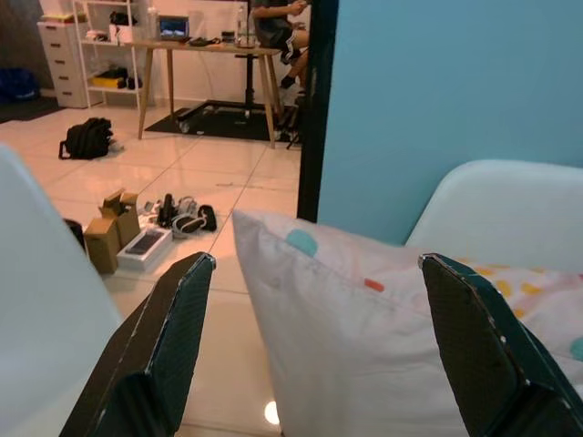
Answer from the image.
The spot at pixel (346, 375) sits 33.9 cm from the camera.
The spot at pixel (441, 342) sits 9.8 cm from the camera.
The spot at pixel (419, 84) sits 45.9 cm from the camera.
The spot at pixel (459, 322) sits 8.9 cm from the camera.
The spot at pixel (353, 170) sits 52.6 cm from the camera.
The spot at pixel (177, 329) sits 8.1 cm from the camera.
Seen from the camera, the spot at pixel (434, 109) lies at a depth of 47.1 cm.
